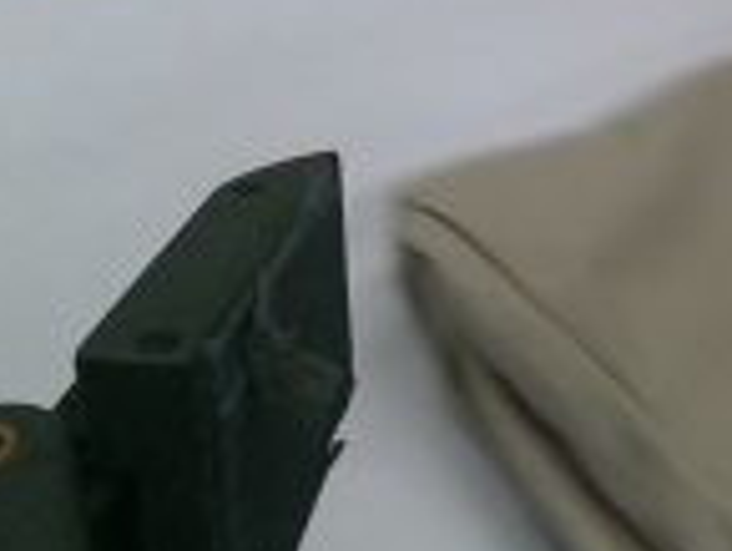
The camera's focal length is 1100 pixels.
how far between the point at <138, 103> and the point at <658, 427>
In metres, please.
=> 0.118
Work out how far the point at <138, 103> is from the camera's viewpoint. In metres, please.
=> 0.225
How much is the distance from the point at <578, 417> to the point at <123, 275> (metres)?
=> 0.083
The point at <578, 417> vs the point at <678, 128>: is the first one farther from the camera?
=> No
